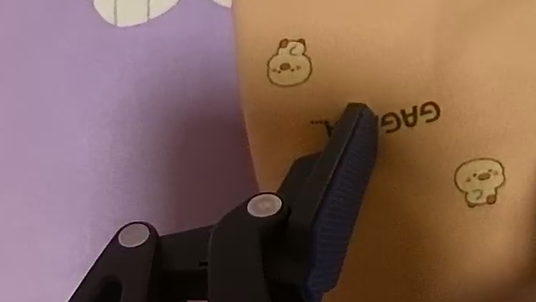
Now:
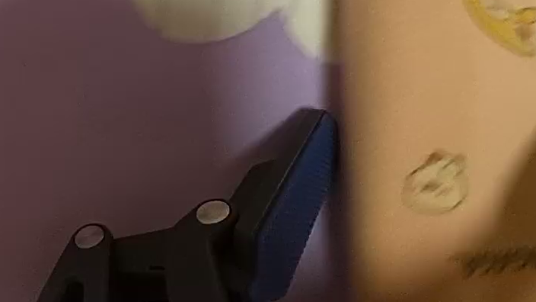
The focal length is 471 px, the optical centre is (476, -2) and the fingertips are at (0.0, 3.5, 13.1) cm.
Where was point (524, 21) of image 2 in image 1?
out of view
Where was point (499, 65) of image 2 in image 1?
out of view
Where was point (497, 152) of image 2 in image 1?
[344, 28]
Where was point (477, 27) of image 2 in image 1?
out of view
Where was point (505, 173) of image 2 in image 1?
[359, 41]
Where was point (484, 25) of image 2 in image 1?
out of view
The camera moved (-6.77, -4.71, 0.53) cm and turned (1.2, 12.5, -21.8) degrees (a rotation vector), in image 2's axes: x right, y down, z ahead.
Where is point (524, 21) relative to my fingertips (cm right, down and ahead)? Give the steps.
Match in image 1: out of view, so can't triangulate
Estimated depth ≈ 13.7 cm
Right of the camera = (x - centre x) × depth / focal length = (524 - 476) × 13.7 / 471 = 1.4 cm
Down from the camera = (y - centre y) × depth / focal length = (21 - (-2)) × 13.7 / 471 = 0.7 cm
Offset = (right, down, depth) - fingertips = (1.4, 0.7, 13.7) - (0.0, 3.5, 13.1) = (1.4, -2.8, 0.6) cm
Would the fingertips close on that exact spot? no
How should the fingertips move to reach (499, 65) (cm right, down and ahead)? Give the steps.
Match in image 1: out of view, so can't triangulate
Estimated depth ≈ 12.4 cm
Right of the camera = (x - centre x) × depth / focal length = (499 - 476) × 12.4 / 471 = 0.6 cm
Down from the camera = (y - centre y) × depth / focal length = (65 - (-2)) × 12.4 / 471 = 1.8 cm
Offset = (right, down, depth) - fingertips = (0.6, 1.8, 12.4) - (0.0, 3.5, 13.1) = (0.6, -1.7, -0.7) cm
Would the fingertips close on that exact spot? no
